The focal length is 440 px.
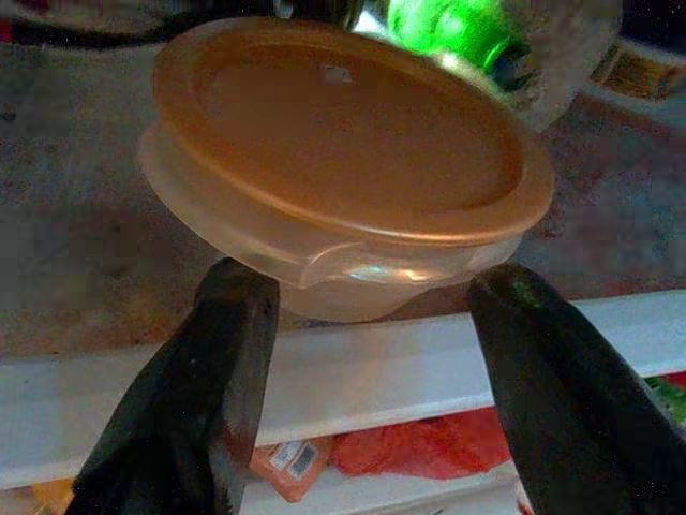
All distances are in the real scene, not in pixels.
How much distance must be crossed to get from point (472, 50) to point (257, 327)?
0.925 feet

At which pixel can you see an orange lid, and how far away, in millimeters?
(343, 138), 121 millimeters

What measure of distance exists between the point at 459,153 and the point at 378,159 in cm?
3.1

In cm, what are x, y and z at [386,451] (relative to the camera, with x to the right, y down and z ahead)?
(2.7, 13.2, 29.5)

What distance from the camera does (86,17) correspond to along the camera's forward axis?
235 mm

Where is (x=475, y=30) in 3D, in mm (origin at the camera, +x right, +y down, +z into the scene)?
(87, -153, 289)

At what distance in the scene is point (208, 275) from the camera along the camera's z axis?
83mm

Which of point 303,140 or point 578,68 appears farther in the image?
point 578,68

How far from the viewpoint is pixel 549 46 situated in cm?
27.5

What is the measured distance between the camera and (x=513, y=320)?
7.8 centimetres

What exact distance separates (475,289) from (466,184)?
0.122 ft

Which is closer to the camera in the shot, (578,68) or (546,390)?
(546,390)

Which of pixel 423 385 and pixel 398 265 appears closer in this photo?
pixel 398 265

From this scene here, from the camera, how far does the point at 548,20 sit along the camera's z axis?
274mm

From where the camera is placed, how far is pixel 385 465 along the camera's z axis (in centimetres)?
30.1

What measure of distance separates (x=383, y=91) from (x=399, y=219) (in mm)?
80

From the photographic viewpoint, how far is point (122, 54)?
24.7cm

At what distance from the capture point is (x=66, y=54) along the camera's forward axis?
24.2 cm
